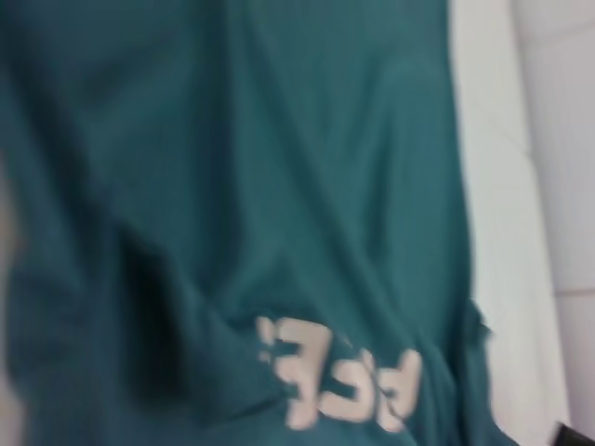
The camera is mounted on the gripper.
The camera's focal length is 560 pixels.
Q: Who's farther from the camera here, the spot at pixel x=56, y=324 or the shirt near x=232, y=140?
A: The shirt near x=232, y=140
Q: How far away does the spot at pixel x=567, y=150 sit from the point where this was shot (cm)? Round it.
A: Around 83 centimetres
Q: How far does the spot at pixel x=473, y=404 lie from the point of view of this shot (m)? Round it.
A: Around 0.45 metres
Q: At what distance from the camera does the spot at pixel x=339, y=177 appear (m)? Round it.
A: Around 0.37 metres
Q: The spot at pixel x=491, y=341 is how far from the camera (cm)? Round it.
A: Around 56 centimetres
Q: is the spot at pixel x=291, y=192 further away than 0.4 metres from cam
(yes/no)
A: No
